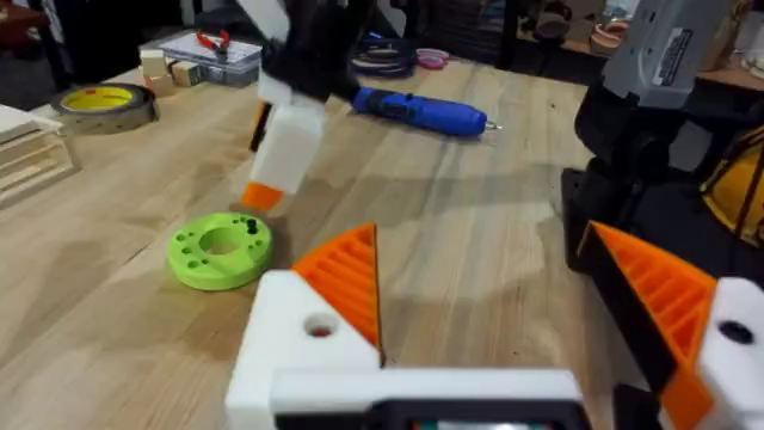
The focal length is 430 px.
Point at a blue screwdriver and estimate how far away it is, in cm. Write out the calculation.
Pixel: (451, 118)
Opposite edges: (423, 128), (428, 98)
Size in the image = √((428 - 423)² + (128 - 98)²) = 30 px
True size ≈ 4.2 cm
Depth = focal length · true size / size in the image = 430 · 4.2 / 30 = 60.2 cm
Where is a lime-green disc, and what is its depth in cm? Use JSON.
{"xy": [221, 245], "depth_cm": 40.1}
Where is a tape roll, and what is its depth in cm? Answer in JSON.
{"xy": [108, 108], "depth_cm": 54.3}
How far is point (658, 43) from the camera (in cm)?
34.1
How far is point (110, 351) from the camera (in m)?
0.309
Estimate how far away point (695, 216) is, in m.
1.330
